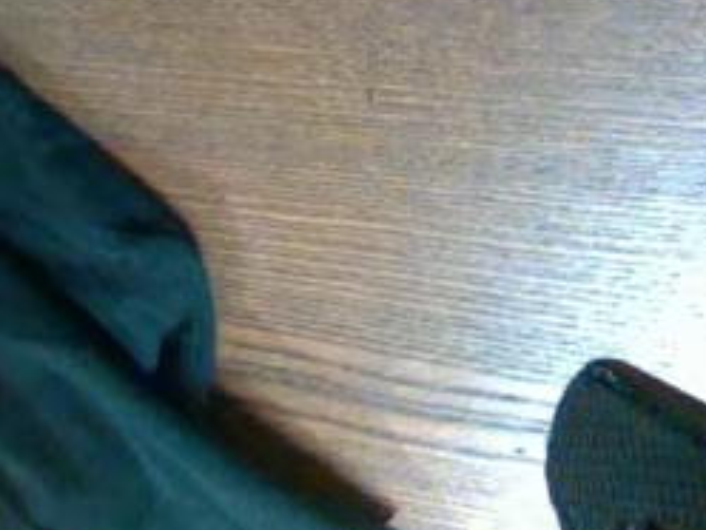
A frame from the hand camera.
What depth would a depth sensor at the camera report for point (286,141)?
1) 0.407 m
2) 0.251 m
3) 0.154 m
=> 2) 0.251 m
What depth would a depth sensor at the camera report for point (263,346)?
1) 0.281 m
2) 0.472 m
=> 1) 0.281 m
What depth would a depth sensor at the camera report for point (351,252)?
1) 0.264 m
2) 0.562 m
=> 1) 0.264 m
